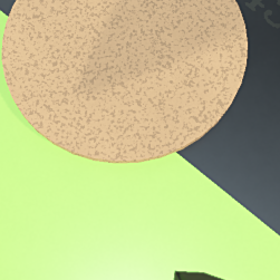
Query: Depth to pixel [209, 36], please. Tell me briefly.
Result: From the lens, pixel [209, 36] is about 20.5 cm away.
Query: Depth to the coaster at [124, 51], please. Tell me briefly.
Result: From the lens, the coaster at [124, 51] is about 20.2 cm away.
Query: Depth to pixel [132, 216], please. Tell me briefly.
Result: From the lens, pixel [132, 216] is about 18.8 cm away.
Query: Depth to pixel [100, 67], please. Tell me briefly.
Result: From the lens, pixel [100, 67] is about 20.0 cm away.
Query: Depth to pixel [18, 42], please. Tell me briefly.
Result: From the lens, pixel [18, 42] is about 20.1 cm away.
Query: Depth to pixel [211, 161], please. Tell me briefly.
Result: From the lens, pixel [211, 161] is about 19.6 cm away.
Query: Distance between the coaster at [124, 51] and pixel [100, 67] please
Tell me briefly.
Result: Between the coaster at [124, 51] and pixel [100, 67], the distance is 1.1 cm.
Query: How much is the distance from pixel [209, 36] to pixel [211, 161]? Tell me briefly.
Result: As the crow flies, pixel [209, 36] to pixel [211, 161] is 4.9 cm.
